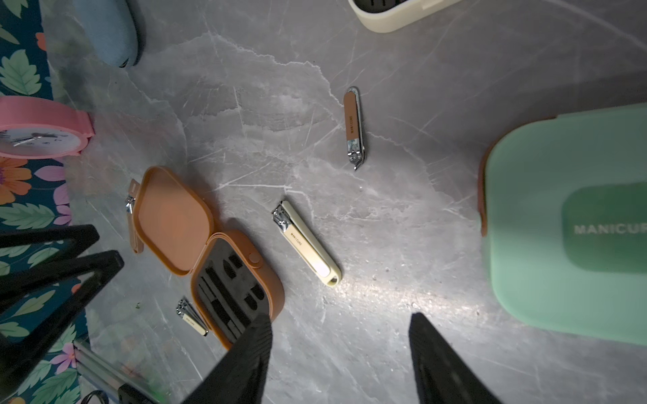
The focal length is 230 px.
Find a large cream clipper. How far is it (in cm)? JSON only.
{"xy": [306, 243], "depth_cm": 20.2}
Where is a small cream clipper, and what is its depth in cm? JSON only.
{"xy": [192, 316], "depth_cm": 30.3}
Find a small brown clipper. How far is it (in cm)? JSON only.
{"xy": [352, 128], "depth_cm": 17.7}
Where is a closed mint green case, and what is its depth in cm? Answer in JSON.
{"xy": [567, 224], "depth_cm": 11.6}
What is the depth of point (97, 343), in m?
0.46
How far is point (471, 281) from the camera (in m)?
0.16
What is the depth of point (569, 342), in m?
0.14
